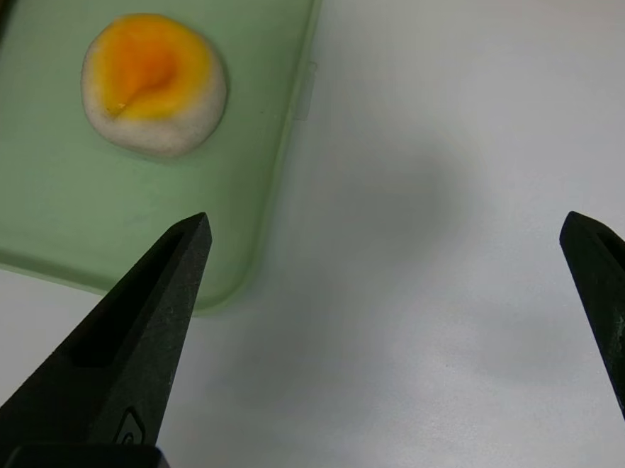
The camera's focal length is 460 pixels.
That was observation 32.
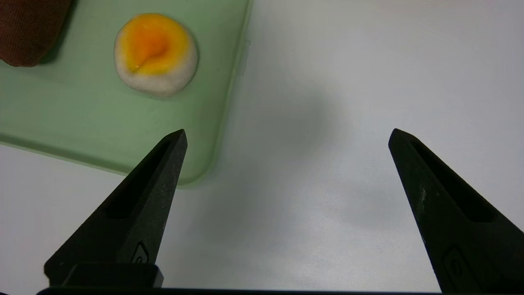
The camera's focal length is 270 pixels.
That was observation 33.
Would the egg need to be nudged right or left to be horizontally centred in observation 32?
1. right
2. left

1

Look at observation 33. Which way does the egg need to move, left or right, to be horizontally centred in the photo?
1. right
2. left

1

